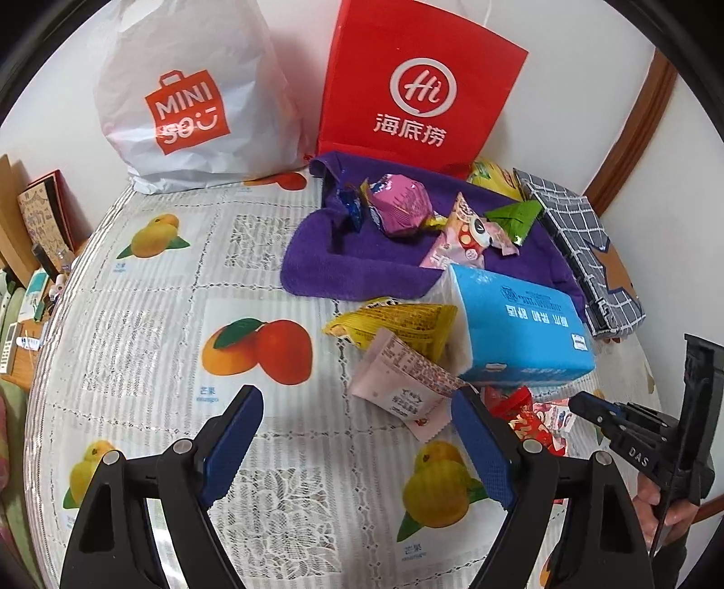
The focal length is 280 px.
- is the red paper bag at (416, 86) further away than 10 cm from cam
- Yes
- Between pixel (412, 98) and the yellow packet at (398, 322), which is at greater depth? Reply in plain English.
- That's pixel (412, 98).
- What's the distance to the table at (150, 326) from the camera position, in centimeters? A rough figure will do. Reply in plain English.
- 18 cm or so.
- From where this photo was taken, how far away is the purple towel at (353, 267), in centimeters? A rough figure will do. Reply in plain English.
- Approximately 21 cm.
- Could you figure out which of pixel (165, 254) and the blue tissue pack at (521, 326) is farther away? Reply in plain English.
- Pixel (165, 254) lies farther out.
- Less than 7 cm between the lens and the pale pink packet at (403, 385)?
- No
